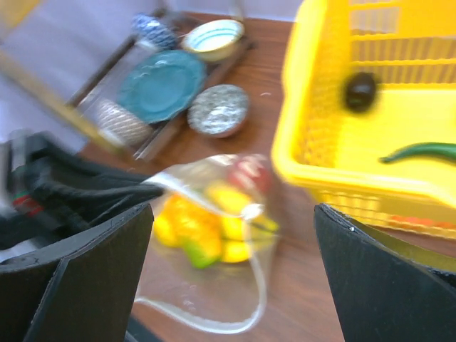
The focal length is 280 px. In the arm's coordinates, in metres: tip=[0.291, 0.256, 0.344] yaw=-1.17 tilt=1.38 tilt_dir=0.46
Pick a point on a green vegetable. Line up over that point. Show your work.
Green vegetable: at (420, 151)
Spot straight below the gripper: (300, 284)
Offset right in the image ≈ 0.203 m
Offset up in the image ≈ 0.176 m
Image right, in the arm's axes = (cos(yaw), sin(yaw)) = (cos(-1.17), sin(-1.17)) = (0.390, -0.921)
Image up, in the arm's axes = (-sin(yaw), cos(yaw)) = (0.921, 0.390)
Move = offset right × image right + offset up × image up = 0.203 × (0.390, -0.921) + 0.176 × (0.921, 0.390) = (0.241, -0.118) m
Target = tip + move = (0.291, 0.256) + (0.241, -0.118) = (0.532, 0.138) m
Distance to move = √(0.241² + (-0.118)²) = 0.268 m
Lined up before moving (within 0.02 m)? 0.268 ≥ 0.02, so no
